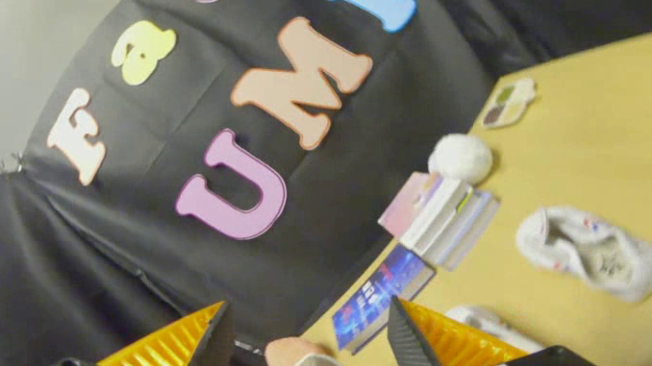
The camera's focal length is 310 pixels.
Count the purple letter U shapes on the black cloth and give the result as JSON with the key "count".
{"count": 1}
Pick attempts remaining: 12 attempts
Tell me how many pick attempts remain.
12 attempts
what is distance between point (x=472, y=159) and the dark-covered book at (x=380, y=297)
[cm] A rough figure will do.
37cm
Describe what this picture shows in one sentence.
A tilted view from above a gripper with orange-yellow fingers shows a light wooden tabletop with books, white shoes and a fluffy white ball, in front of a black cloth decorated with colourful letters.
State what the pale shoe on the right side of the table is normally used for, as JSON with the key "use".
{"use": "worn on the foot to protect it while walking"}
